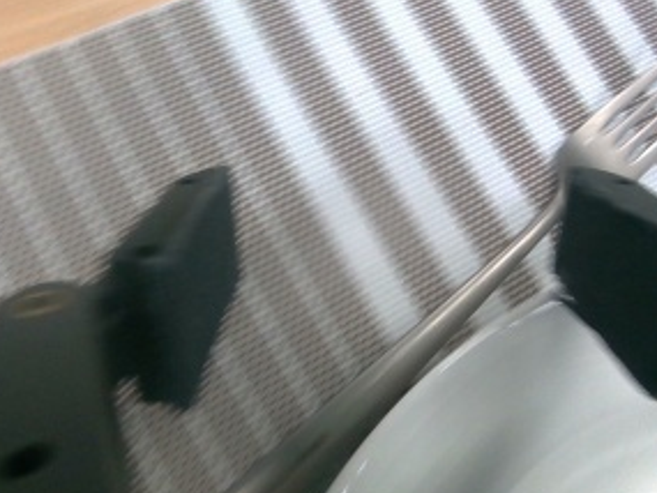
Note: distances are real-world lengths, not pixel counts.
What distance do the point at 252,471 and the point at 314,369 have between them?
0.026 metres

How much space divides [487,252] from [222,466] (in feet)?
0.277

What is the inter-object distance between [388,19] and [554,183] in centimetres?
6.8

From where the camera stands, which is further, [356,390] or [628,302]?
[356,390]

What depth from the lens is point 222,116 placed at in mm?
133

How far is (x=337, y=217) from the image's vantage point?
13.1 cm

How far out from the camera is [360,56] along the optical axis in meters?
0.142

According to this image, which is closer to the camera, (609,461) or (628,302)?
(628,302)

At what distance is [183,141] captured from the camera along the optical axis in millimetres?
131

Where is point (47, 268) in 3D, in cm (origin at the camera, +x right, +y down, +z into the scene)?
(-6.5, 0.5, 12.1)

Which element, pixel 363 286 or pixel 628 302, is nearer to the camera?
pixel 628 302

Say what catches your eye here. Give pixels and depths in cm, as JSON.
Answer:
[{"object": "plate", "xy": [524, 434], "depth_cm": 11.7}]

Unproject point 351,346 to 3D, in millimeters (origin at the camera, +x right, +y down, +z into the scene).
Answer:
(6, 25, 123)

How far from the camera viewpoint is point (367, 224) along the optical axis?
131mm

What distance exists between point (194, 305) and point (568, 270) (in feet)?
0.234

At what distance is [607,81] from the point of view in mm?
149

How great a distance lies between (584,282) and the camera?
0.093 metres

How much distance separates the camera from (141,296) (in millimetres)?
76
